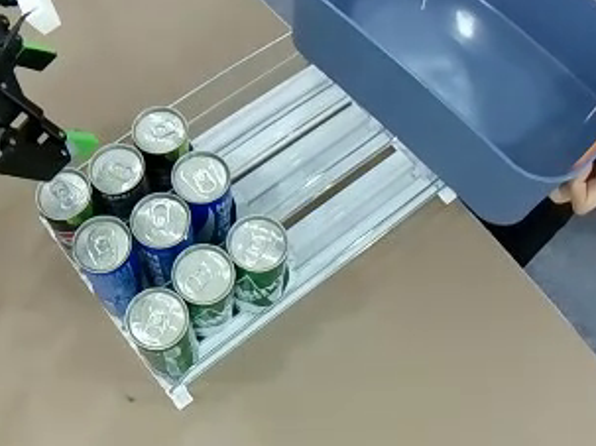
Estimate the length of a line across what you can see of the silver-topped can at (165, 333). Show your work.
Real span ≈ 4.6 cm
Endpoints: (139, 349), (189, 320)
Span in the image = sqrt((189 - 139)^2 + (349 - 320)^2) = 58 px
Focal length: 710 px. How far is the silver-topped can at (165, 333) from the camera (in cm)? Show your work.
Distance = focal length * real span / span in the image = 710 * 4.6 / 58 = 56.3 cm
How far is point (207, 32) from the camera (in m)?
0.823
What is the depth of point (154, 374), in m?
0.687
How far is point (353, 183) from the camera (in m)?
0.757
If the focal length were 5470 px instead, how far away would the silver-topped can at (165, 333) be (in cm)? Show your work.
Distance = focal length * real span / span in the image = 5470 * 4.6 / 58 = 433.8 cm
